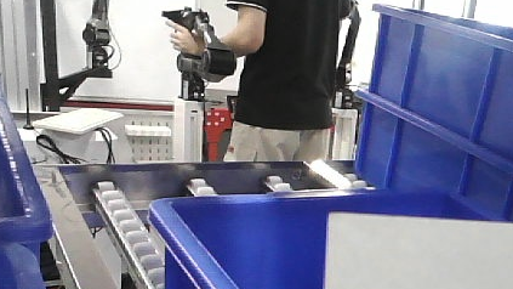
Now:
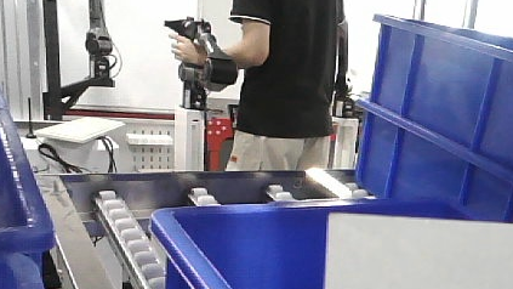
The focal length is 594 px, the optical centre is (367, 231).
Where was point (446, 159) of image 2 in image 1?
[446, 150]
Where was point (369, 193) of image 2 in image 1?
[368, 184]
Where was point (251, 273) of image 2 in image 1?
[250, 264]
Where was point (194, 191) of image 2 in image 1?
[193, 182]
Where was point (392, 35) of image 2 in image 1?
[391, 25]
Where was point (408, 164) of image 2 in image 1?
[407, 155]
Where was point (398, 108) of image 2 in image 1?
[397, 99]
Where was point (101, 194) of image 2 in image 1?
[99, 185]
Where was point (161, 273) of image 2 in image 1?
[160, 264]
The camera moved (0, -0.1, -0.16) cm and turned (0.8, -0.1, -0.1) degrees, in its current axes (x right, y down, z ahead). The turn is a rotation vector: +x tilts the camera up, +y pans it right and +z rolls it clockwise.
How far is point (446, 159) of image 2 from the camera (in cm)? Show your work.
In image 1: (446, 150)
Lens distortion: small
Corrected for the turn = (446, 150) rotated by (-0.8, 0.1, 0.1) degrees = (447, 159)
Disparity in x = 447 − 446 = 1 px, too small to triangulate
Estimated depth ≈ 99.4 cm
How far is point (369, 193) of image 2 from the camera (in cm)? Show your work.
In image 1: (368, 184)
Lens distortion: small
Corrected for the turn = (368, 184) rotated by (-0.8, 0.1, 0.1) degrees = (369, 192)
Disparity in y = 192 − 193 = -1 px, too small to triangulate
Estimated depth ≈ 120.2 cm
